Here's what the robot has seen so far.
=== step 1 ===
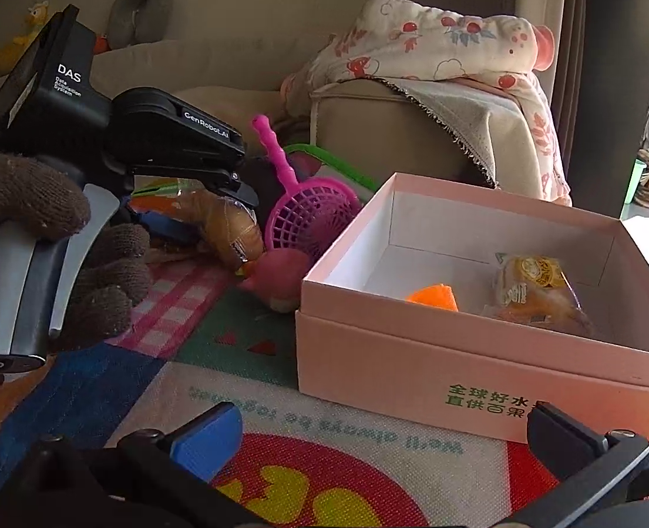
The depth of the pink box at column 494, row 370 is 174 millimeters.
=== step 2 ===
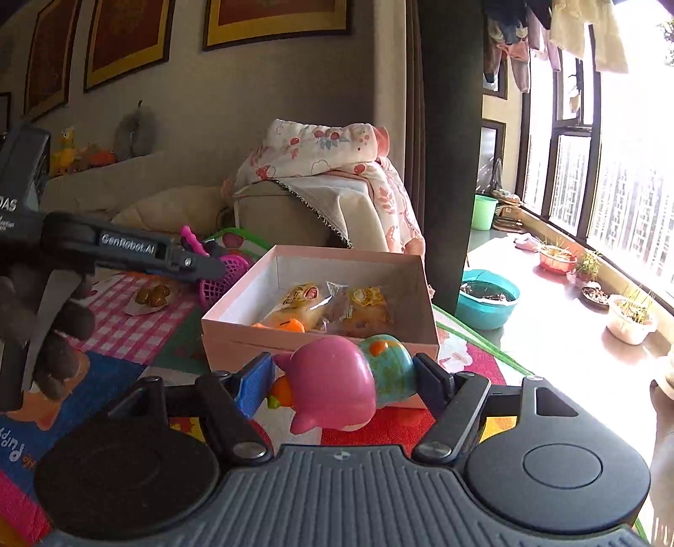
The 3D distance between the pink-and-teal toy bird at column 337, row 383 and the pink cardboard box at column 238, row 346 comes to 162 millimeters.
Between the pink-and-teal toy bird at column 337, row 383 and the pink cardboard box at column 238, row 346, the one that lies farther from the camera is the pink cardboard box.
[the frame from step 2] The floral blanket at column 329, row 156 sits 570 millimeters from the camera.
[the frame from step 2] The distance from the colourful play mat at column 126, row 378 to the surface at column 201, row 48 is 1548 millimeters.
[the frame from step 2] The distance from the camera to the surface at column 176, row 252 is 181 millimeters.
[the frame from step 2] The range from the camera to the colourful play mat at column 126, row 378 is 258 millimeters.
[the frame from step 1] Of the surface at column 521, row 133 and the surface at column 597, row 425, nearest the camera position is the surface at column 597, row 425.
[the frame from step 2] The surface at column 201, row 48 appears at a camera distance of 1082 millimeters.
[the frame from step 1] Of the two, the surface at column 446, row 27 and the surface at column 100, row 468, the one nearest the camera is the surface at column 100, row 468.
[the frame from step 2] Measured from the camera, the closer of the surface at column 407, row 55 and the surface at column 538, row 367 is the surface at column 407, row 55.
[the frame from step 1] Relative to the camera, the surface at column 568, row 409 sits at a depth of 170 millimeters.
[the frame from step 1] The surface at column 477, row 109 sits 410 millimeters from the camera.
